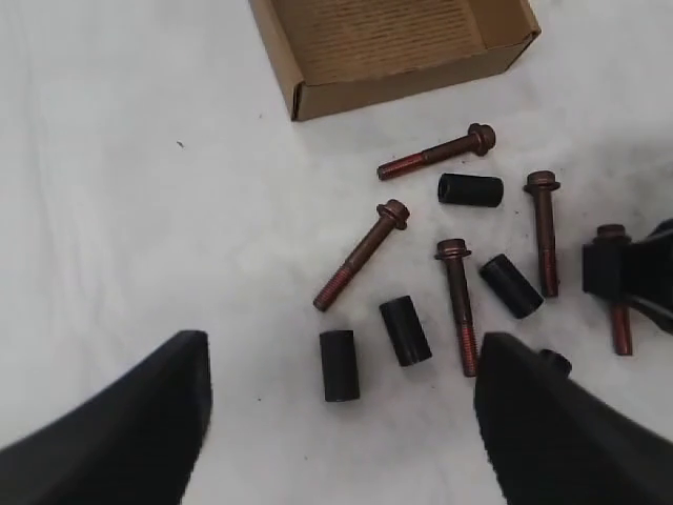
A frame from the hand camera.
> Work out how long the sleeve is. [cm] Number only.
3.4
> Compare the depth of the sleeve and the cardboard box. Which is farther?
cardboard box
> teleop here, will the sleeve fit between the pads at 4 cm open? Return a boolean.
true
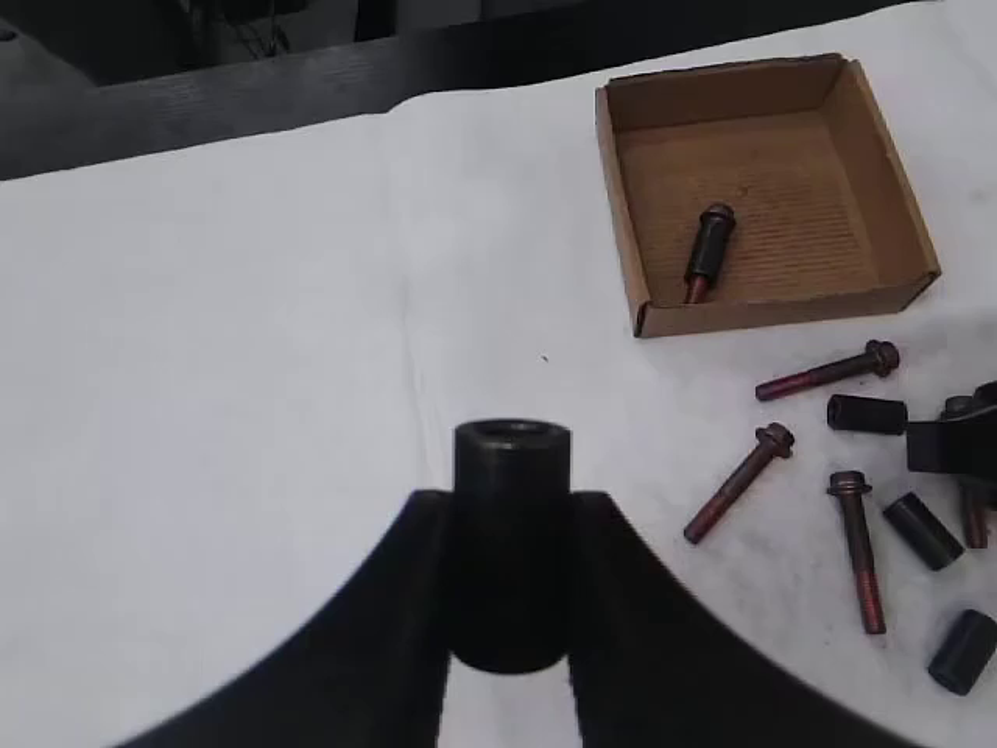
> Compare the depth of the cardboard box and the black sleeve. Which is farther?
cardboard box
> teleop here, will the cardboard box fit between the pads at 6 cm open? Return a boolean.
false
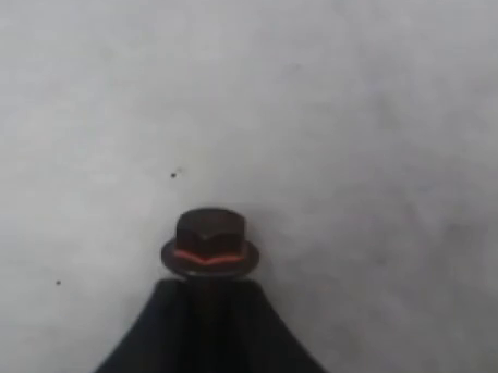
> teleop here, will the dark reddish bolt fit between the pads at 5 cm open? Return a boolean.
true
